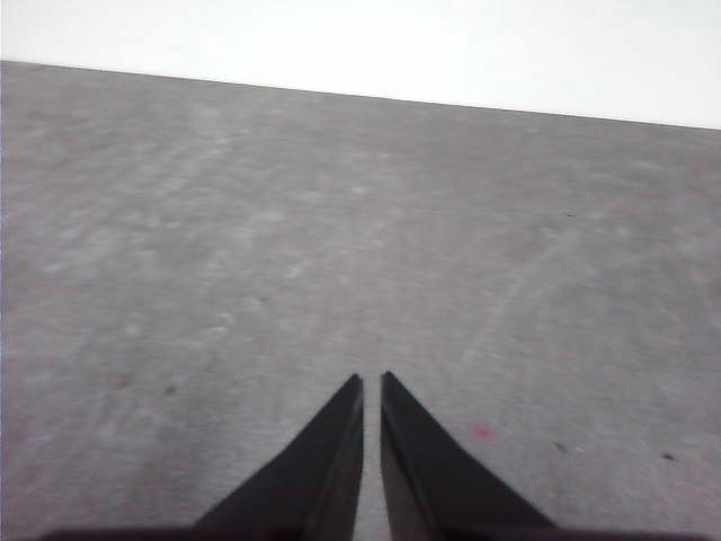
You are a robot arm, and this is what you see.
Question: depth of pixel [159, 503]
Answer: 21.2 centimeters

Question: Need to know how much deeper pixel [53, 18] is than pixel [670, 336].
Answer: 34.9 centimeters

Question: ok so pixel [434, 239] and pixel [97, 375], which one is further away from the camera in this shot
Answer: Pixel [434, 239]

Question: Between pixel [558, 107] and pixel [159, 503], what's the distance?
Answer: 64.5 centimeters

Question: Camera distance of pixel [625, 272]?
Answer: 38.0 centimeters

